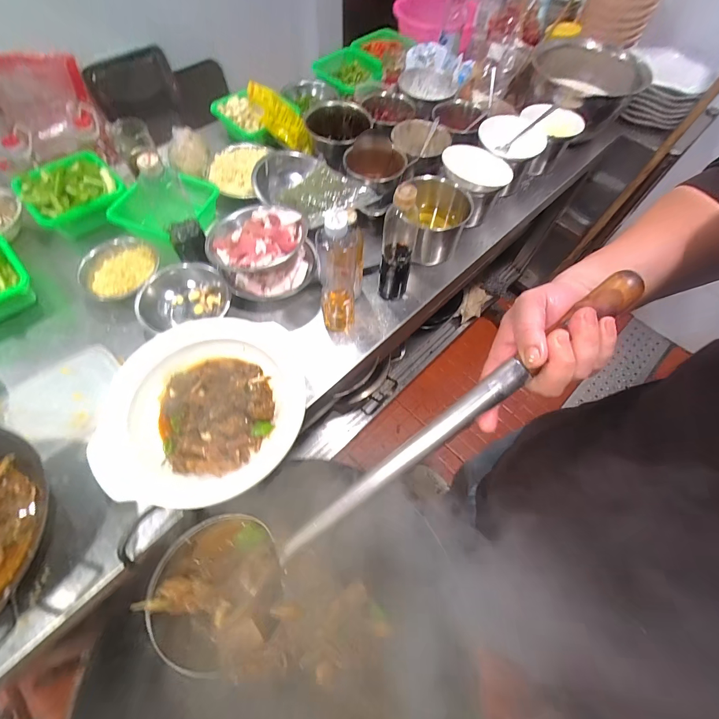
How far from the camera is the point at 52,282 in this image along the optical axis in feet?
2.368

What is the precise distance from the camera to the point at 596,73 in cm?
106.6

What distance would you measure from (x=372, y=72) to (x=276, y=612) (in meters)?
1.258

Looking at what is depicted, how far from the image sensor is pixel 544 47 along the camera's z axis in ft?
3.240

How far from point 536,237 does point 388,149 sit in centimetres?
98.6

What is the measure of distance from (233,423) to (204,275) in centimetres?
31.3

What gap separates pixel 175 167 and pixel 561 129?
36.45 inches

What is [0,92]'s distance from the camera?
144.8 cm

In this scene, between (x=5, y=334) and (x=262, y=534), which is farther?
(x=5, y=334)

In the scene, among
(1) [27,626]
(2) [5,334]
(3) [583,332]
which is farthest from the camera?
(2) [5,334]

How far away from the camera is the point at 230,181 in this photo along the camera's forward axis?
854mm

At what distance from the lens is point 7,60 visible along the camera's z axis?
1.358 meters

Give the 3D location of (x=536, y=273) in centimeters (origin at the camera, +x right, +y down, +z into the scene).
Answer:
(87.7, -42.6, 175.4)

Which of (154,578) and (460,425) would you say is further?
(154,578)

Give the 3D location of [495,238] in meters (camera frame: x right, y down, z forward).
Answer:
(0.323, -0.287, 0.841)

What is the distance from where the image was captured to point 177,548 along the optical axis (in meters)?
0.363

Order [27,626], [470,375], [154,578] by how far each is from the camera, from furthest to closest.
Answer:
[470,375]
[27,626]
[154,578]

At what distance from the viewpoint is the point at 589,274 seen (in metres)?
0.314

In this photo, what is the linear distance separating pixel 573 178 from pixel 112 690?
4.527 ft

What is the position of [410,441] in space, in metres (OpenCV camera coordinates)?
(0.046, 0.074, 0.317)

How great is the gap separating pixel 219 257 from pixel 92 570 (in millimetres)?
521

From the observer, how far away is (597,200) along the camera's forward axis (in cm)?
142.2

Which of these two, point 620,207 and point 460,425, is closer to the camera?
point 460,425
